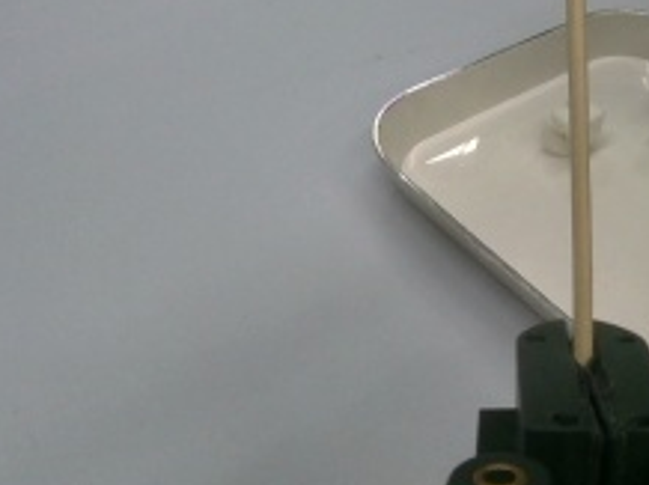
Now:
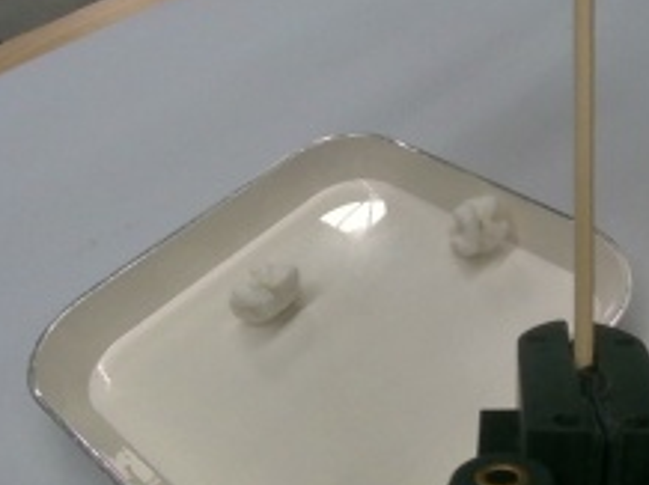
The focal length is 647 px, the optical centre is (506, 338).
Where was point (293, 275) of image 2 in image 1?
[600, 117]
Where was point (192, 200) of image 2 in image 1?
[468, 41]
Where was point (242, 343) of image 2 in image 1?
[540, 167]
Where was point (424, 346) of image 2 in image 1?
out of view
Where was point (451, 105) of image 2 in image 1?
out of view
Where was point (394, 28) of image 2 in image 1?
out of view
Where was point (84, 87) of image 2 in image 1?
out of view
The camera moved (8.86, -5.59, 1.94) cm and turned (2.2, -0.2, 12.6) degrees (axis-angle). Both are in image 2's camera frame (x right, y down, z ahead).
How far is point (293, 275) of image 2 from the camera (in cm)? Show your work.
Same point in image 1: (600, 117)
Lens distortion: small
With the camera's turn undone = (600, 117) rotated by (-2.2, 0.2, -12.6) degrees = (554, 129)
Shift in x = 554 - 293 = 261 px
Pixels from centre = 554 - 506 = 48 px
Depth = (focal length * move right - pixels from centre * move ahead) / shift = (647 * 8.86 - 48 * 1.94) / 261 = (5732.42 - 93.12) / 261 = 5639.3 / 261 = 21.6 cm
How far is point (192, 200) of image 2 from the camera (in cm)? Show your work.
Same point in image 1: (468, 41)
Lens distortion: small
With the camera's turn undone = (468, 41) rotated by (-2.2, 0.2, -12.6) degrees = (411, 85)
Shift in x = 411 - 192 = 219 px
Pixels from centre = 411 - 506 = -95 px
Depth = (focal length * move right - pixels from centre * move ahead) / shift = (647 * 8.86 - (-95) * 1.94) / 219 = (5732.42 - (-184.3)) / 219 = 5916.72 / 219 = 27.0 cm
